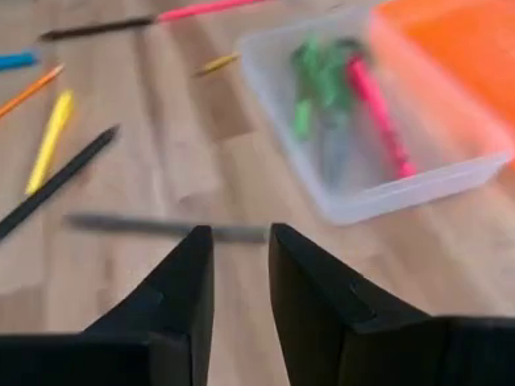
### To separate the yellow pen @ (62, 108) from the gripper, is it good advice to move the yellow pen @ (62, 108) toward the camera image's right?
No.

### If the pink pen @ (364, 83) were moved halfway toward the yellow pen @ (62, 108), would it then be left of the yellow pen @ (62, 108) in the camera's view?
No.

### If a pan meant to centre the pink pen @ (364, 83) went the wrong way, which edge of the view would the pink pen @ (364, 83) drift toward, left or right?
Right.

